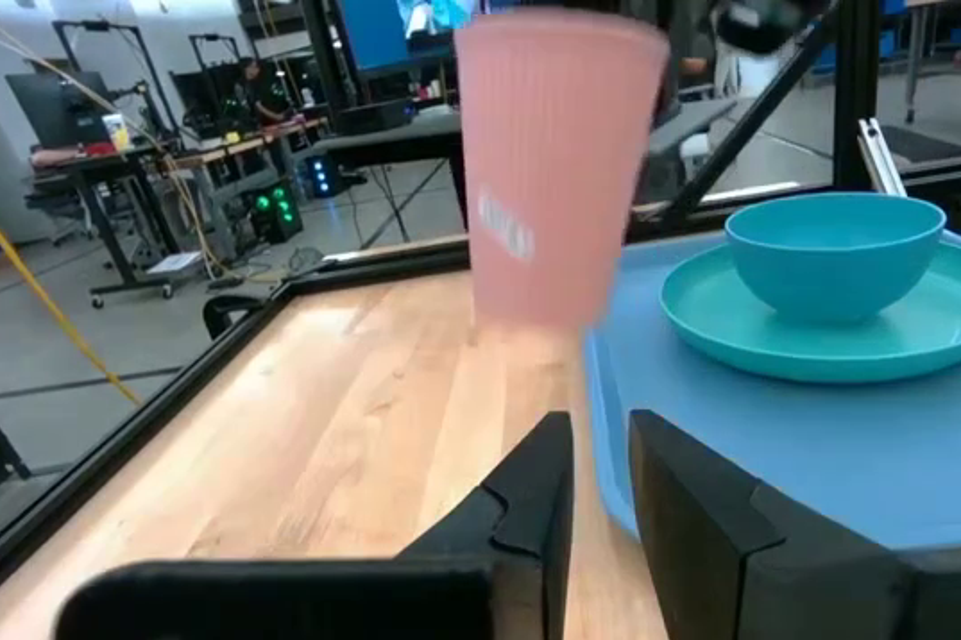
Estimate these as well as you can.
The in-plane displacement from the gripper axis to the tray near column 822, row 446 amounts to 15.3 cm to the right and 12.3 cm down.
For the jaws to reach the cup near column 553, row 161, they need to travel 0.6 cm to the left, 4.1 cm up and 12.3 cm forward.
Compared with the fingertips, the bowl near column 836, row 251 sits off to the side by 17.4 cm to the right.
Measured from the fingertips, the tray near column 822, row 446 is 27.8 cm away.
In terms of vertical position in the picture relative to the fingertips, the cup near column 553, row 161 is further up.
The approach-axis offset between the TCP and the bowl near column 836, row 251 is 26.0 cm.
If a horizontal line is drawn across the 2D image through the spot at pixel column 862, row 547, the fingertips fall above it.
